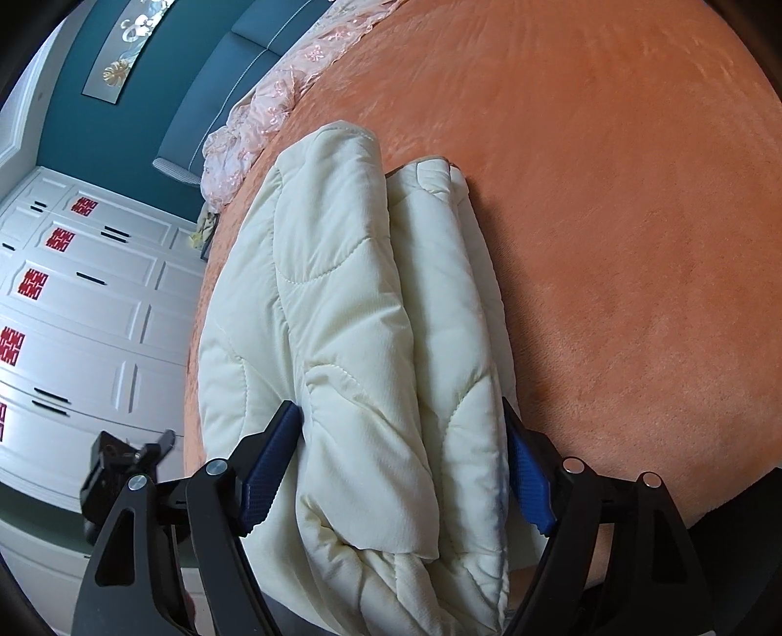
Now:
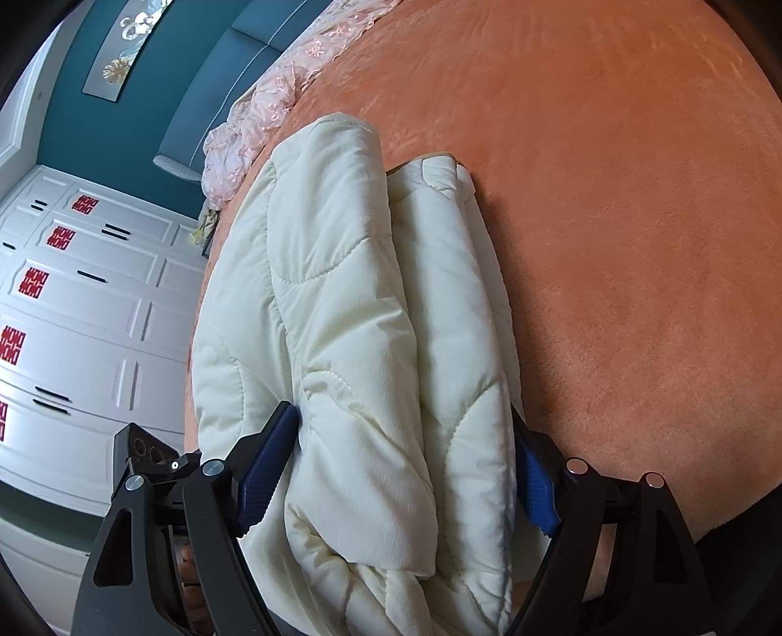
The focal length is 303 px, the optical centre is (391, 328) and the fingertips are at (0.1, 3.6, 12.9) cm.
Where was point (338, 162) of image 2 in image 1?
[341, 169]
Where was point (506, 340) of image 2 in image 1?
[498, 334]
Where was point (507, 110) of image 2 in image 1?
[502, 116]
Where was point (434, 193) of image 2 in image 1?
[428, 196]
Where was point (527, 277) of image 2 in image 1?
[519, 274]
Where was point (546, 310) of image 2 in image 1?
[538, 304]
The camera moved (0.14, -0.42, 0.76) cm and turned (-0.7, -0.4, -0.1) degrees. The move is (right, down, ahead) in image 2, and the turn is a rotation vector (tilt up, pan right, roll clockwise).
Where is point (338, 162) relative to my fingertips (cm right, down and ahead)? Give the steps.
Same point in image 1: (341, 169)
Lens distortion: too large to triangulate
Estimated depth ≈ 11.7 cm
Right of the camera ≈ -2.3 cm
Down from the camera ≈ -7.3 cm
From the fingertips = (right, down, depth) - fingertips = (-2.3, -7.3, 11.7) - (0.1, 3.6, 12.9) = (-2.4, -10.9, -1.2) cm
Between the fingers? no
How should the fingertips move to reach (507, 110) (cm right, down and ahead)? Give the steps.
Same point in image 1: (502, 116)
Lens distortion: too large to triangulate
Estimated depth ≈ 15.1 cm
Right of the camera ≈ 7.7 cm
Down from the camera ≈ -14.5 cm
From the fingertips = (right, down, depth) - fingertips = (7.7, -14.5, 15.1) - (0.1, 3.6, 12.9) = (7.6, -18.1, 2.2) cm
Between the fingers? no
